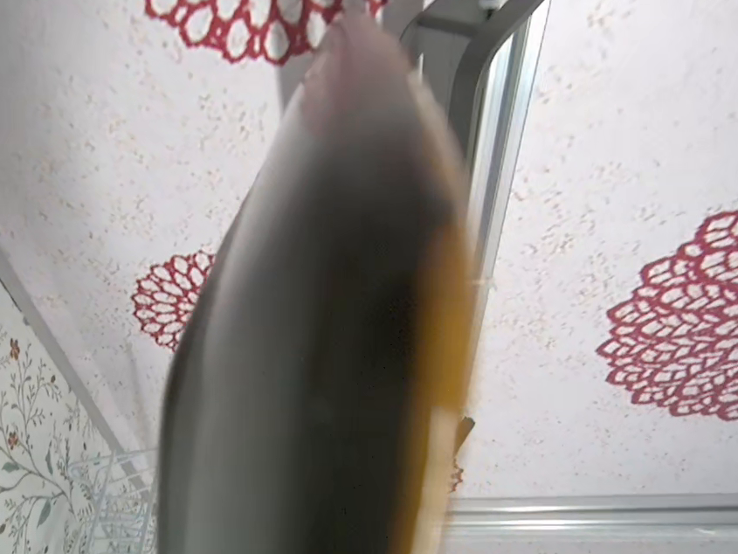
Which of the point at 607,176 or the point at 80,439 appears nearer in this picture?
the point at 607,176

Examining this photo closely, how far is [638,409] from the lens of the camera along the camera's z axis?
800 millimetres

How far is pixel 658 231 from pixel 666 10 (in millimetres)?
195

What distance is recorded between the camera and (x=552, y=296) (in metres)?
0.636

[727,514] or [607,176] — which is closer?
[607,176]

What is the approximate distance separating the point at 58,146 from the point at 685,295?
58.4 cm

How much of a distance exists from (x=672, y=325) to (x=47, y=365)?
2.035 ft

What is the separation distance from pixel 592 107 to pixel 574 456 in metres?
0.523

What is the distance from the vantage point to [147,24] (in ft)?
1.266

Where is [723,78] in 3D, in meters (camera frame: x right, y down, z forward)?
(0.226, -0.125, 0.487)

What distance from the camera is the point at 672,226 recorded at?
0.584 m

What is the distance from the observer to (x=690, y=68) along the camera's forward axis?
0.479 metres

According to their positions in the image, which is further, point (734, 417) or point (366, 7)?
point (734, 417)

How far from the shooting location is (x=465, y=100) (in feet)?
1.026

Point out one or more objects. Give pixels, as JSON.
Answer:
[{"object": "plate", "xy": [300, 403]}]

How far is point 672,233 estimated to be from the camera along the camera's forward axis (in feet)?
1.939

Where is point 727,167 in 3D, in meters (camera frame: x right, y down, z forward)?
(0.256, -0.077, 0.544)

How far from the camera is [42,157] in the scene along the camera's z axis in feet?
1.445
